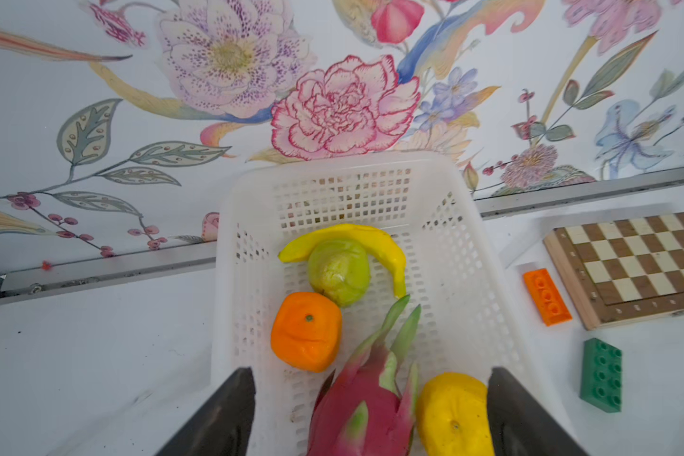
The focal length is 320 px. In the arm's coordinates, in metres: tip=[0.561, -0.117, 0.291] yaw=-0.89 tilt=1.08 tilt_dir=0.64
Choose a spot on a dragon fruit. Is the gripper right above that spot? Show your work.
Dragon fruit: at (364, 416)
Going straight down, the gripper lands at: (351, 424)
Error right in the image ≈ 0.011 m
Error up in the image ≈ 0.005 m
Image right, in the arm's axes = (cos(yaw), sin(yaw)) = (cos(-0.89), sin(-0.89)) = (0.629, -0.777)
Image up, in the arm's axes = (-sin(yaw), cos(yaw)) = (0.777, 0.629)
Move = error right * image right + error up * image up = 0.011 * (0.629, -0.777) + 0.005 * (0.777, 0.629) = (0.011, -0.005) m
New position = tip + move = (0.561, -0.117) + (0.011, -0.005) = (0.572, -0.122) m
Length of the move = sqrt(0.011^2 + (-0.005)^2) = 0.012 m
Lined up (within 0.02 m)? 0.012 < 0.02, so yes
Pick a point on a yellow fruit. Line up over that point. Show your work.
Yellow fruit: at (453, 423)
Going straight down, the gripper lands at: (351, 424)
Error right in the image ≈ 0.087 m
Error up in the image ≈ 0.001 m
Image right, in the arm's axes = (cos(yaw), sin(yaw)) = (cos(-0.89), sin(-0.89)) = (0.629, -0.777)
Image up, in the arm's axes = (-sin(yaw), cos(yaw)) = (0.777, 0.629)
Move = error right * image right + error up * image up = 0.087 * (0.629, -0.777) + 0.001 * (0.777, 0.629) = (0.055, -0.067) m
New position = tip + move = (0.561, -0.117) + (0.055, -0.067) = (0.616, -0.184) m
Length of the move = sqrt(0.055^2 + (-0.067)^2) = 0.087 m
Lined up before the move (within 0.02 m)? 0.087 >= 0.02, so no
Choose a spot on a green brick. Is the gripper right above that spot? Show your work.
Green brick: at (601, 370)
Going straight down, the gripper lands at: (351, 424)
Error right in the image ≈ 0.276 m
Error up in the image ≈ 0.047 m
Image right, in the arm's axes = (cos(yaw), sin(yaw)) = (cos(-0.89), sin(-0.89)) = (0.629, -0.777)
Image up, in the arm's axes = (-sin(yaw), cos(yaw)) = (0.777, 0.629)
Move = error right * image right + error up * image up = 0.276 * (0.629, -0.777) + 0.047 * (0.777, 0.629) = (0.210, -0.185) m
New position = tip + move = (0.561, -0.117) + (0.210, -0.185) = (0.771, -0.302) m
Length of the move = sqrt(0.210^2 + (-0.185)^2) = 0.280 m
Lined up (within 0.02 m)? 0.280 >= 0.02, so no
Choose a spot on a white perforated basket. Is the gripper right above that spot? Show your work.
White perforated basket: at (402, 192)
Going straight down, the gripper lands at: (351, 424)
Error right in the image ≈ 0.061 m
Error up in the image ≈ 0.235 m
Image right, in the arm's axes = (cos(yaw), sin(yaw)) = (cos(-0.89), sin(-0.89)) = (0.629, -0.777)
Image up, in the arm's axes = (-sin(yaw), cos(yaw)) = (0.777, 0.629)
Move = error right * image right + error up * image up = 0.061 * (0.629, -0.777) + 0.235 * (0.777, 0.629) = (0.221, 0.100) m
New position = tip + move = (0.561, -0.117) + (0.221, 0.100) = (0.782, -0.017) m
Length of the move = sqrt(0.221^2 + 0.100^2) = 0.243 m
Lined up (within 0.02 m)? 0.243 >= 0.02, so no
